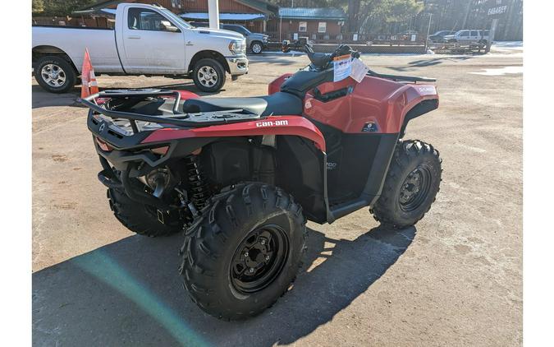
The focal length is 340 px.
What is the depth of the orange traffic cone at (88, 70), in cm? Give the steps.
Opposite edges: (87, 49), (86, 97)
Actual span ≈ 38.1 cm
Span in the image = √((87 − 86)² + (97 − 49)²) = 48 px
Distance from the camera = focal length × actual span ÷ span in the image = 340 × 38.1 ÷ 48 = 269.9 cm
